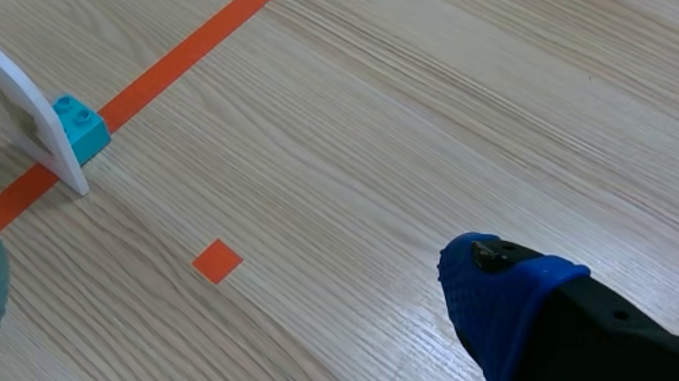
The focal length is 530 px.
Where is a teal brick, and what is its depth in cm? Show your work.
Pixel: (82, 127)
Endpoints: (69, 95), (96, 153)
Apparent size = √((96 - 69)² + (153 - 95)²) = 64 px
Real size ≈ 3.6 cm
Distance from the camera = focal length · real size / apparent size = 530 · 3.6 / 64 = 29.8 cm
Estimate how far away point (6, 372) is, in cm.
26.1
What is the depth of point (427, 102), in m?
0.33
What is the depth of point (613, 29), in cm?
34.7
